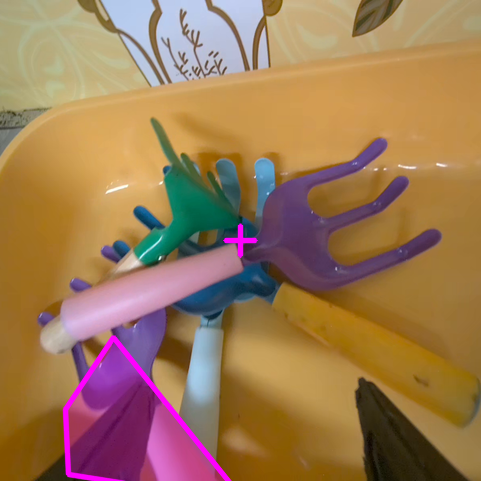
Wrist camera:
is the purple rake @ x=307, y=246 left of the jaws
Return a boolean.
false
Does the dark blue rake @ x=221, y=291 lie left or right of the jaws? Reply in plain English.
Hmm, left.
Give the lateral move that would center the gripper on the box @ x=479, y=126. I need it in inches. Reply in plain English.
That's 5.5 inches to the right.
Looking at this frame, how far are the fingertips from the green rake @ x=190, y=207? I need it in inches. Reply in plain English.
I'd put it at 3.8 inches.
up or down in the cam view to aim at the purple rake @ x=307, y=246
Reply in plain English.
Up.
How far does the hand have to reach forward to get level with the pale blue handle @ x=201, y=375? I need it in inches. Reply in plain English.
That'd be 1.6 inches.
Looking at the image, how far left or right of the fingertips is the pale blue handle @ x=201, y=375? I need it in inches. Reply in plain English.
From here, 1.0 inches to the left.
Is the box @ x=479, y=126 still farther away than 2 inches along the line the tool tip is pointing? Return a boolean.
true
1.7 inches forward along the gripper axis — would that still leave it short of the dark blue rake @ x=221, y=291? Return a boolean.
true
